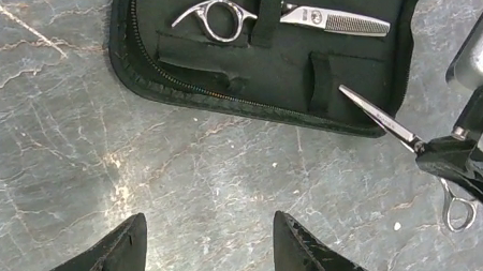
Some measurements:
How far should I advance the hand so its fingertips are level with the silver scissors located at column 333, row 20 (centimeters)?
Ignoring sideways offset, the silver scissors located at column 333, row 20 is ahead of the fingertips along the gripper's axis by 16.8 cm.
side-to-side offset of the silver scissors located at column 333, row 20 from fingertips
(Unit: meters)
The sideways correction needed to align the end effector with the silver scissors located at column 333, row 20 is 0.079 m right.
